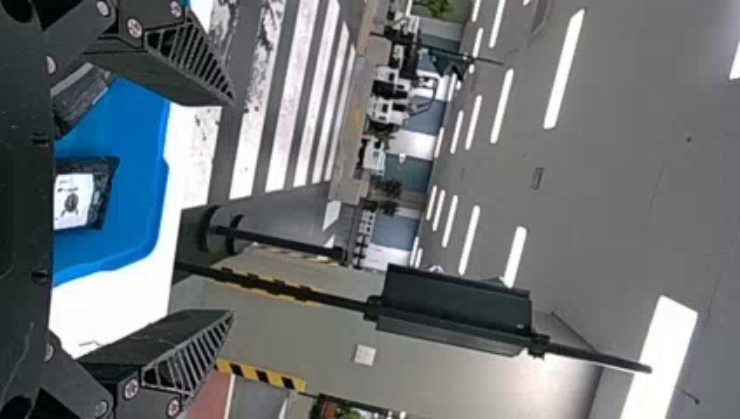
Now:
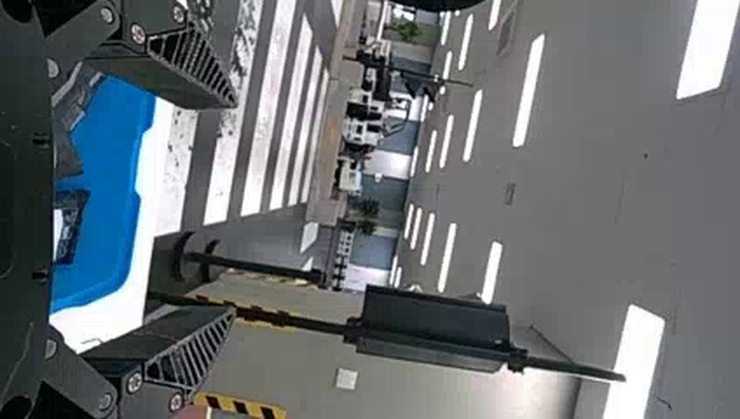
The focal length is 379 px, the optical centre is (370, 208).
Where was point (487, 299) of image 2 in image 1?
[509, 283]
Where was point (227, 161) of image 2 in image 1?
[253, 137]
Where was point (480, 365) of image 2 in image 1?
[500, 349]
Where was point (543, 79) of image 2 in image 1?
[580, 57]
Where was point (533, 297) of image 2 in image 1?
[556, 284]
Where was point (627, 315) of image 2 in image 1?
[656, 306]
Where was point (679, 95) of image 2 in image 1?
[732, 75]
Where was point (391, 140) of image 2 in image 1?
[417, 120]
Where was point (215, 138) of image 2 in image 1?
[241, 114]
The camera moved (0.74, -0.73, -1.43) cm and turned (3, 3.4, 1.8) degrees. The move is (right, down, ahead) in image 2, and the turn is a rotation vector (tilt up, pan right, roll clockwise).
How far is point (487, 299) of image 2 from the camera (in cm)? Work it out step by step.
Match in image 1: (509, 283)
Lens distortion: small
With the camera's turn undone = (509, 283) rotated by (-3, -3.4, -1.8) degrees = (488, 298)
Shift in x = 488 − 487 = 1 px, too small to triangulate
Depth by eye ≈ 437.9 cm
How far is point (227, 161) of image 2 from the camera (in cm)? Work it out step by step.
Match in image 1: (253, 137)
Lens distortion: small
With the camera's turn undone = (253, 137) rotated by (-3, -3.4, -1.8) degrees = (227, 160)
Shift in y = 160 − 161 = -1 px, too small to triangulate
Depth by eye ≈ 280.9 cm
